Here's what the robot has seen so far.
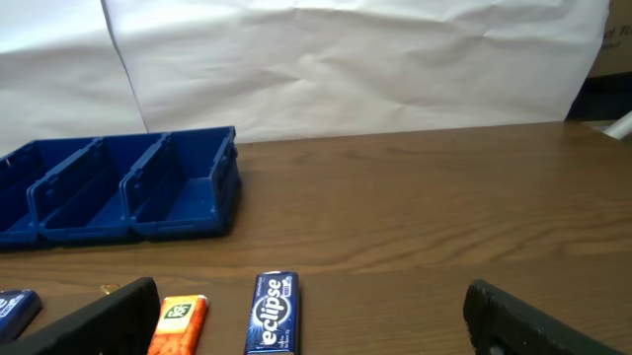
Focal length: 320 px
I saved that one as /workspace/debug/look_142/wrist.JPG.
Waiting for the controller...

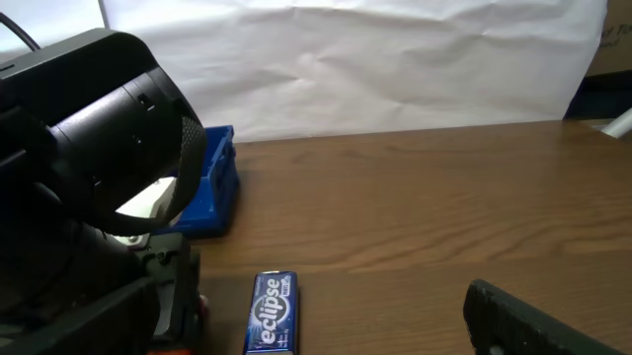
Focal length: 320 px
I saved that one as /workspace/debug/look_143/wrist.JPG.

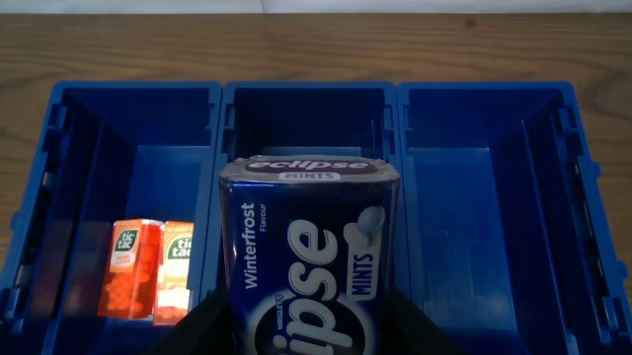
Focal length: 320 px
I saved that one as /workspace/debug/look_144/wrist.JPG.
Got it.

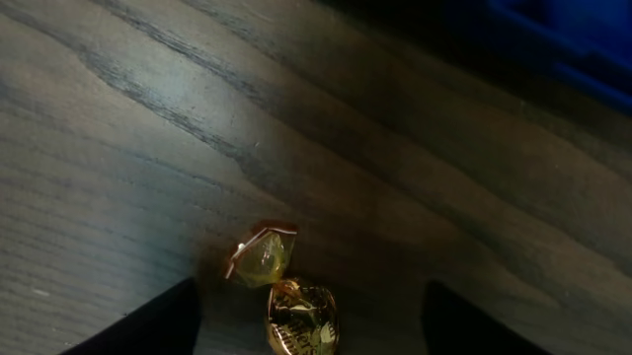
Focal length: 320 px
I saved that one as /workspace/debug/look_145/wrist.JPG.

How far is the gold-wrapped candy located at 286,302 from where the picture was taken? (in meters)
0.097 m.
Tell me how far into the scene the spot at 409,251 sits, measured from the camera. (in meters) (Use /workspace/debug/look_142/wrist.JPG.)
0.346 m.
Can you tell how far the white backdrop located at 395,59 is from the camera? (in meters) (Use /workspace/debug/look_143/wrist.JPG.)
0.543 m.
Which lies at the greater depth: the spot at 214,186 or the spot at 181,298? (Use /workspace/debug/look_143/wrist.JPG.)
The spot at 214,186.
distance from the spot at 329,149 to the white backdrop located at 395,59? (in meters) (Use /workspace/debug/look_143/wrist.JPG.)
0.187 m.
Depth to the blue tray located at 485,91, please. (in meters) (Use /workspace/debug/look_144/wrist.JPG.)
0.186 m.
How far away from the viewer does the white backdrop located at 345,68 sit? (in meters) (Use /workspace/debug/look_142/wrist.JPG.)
0.545 m.
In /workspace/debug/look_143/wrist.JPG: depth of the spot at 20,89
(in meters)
0.112 m.
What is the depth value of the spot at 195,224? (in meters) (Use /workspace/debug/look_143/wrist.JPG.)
0.358 m.
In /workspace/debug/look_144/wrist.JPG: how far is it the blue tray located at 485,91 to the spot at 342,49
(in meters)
0.145 m.
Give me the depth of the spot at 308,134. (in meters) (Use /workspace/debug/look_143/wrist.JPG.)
0.611 m.
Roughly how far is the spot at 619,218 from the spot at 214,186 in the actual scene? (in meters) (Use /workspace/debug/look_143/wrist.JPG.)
0.466 m.
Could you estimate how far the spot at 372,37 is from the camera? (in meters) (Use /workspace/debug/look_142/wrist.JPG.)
0.521 m.
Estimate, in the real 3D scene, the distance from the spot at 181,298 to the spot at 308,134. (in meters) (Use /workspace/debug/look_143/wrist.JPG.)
0.452 m.
